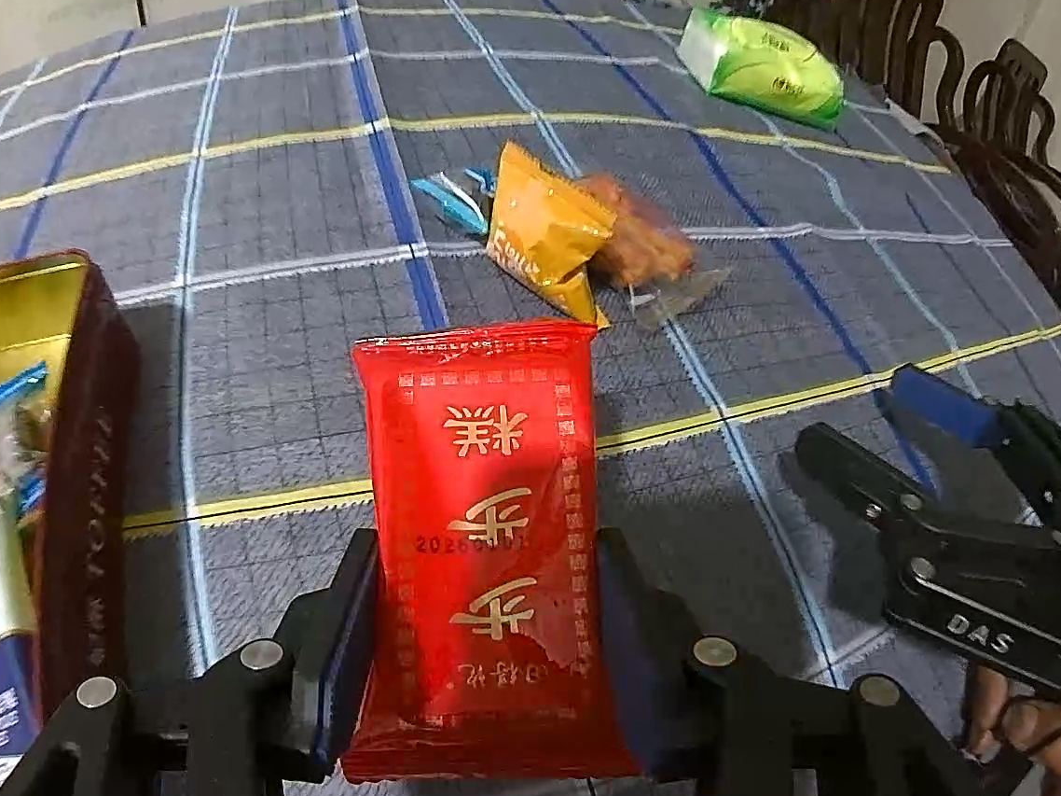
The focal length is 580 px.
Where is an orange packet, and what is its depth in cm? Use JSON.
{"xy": [547, 225], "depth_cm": 21.8}
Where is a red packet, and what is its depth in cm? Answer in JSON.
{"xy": [485, 679], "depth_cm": 9.9}
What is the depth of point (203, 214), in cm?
25.1
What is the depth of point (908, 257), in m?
0.32
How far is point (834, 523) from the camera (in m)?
0.20
